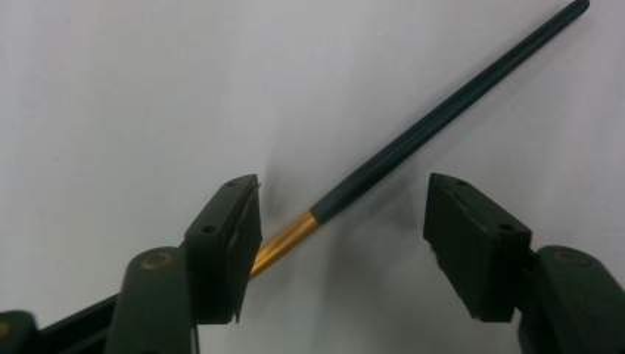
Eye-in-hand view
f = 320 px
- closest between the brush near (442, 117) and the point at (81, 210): The brush near (442, 117).
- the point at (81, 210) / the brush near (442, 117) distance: 142 mm.
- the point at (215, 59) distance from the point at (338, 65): 45 mm.
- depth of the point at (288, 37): 115 mm.
